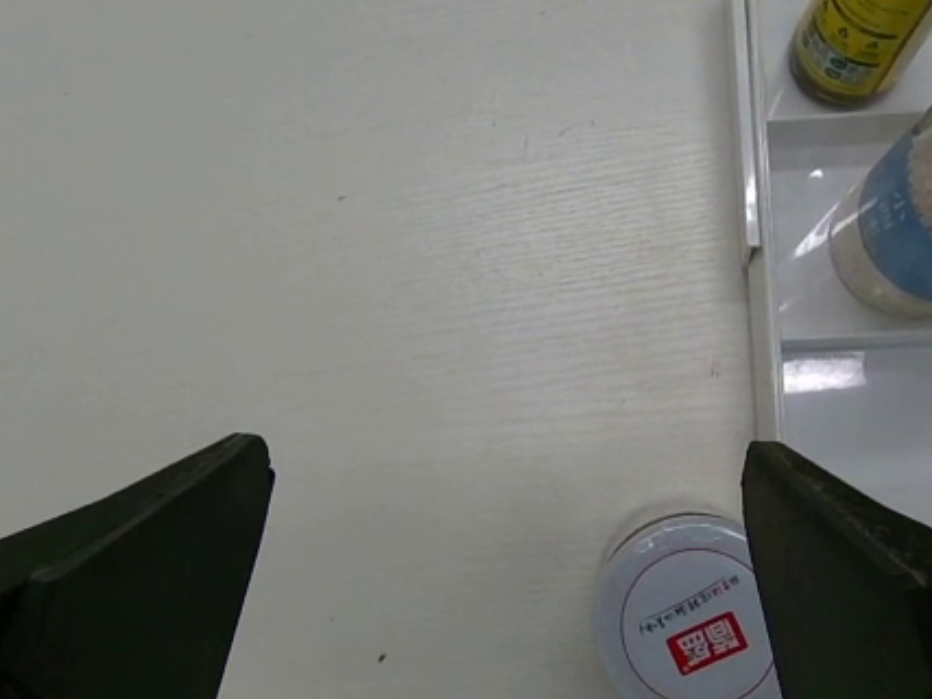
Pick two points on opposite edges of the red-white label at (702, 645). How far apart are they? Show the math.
True span ~ 2.1 cm
Edges: (673, 659), (740, 628)
Span in the image = sqrt((740 - 673)**2 + (659 - 628)**2) = 74 px
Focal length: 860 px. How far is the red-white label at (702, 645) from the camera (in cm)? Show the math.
Depth = focal length * true span / span in the image = 860 * 2.1 / 74 = 24.4 cm
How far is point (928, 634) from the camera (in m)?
0.079
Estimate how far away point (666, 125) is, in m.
0.357
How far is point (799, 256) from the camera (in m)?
0.339
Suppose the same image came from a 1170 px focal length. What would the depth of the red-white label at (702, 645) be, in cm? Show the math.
Depth = focal length * true span / span in the image = 1170 * 2.1 / 74 = 33.2 cm
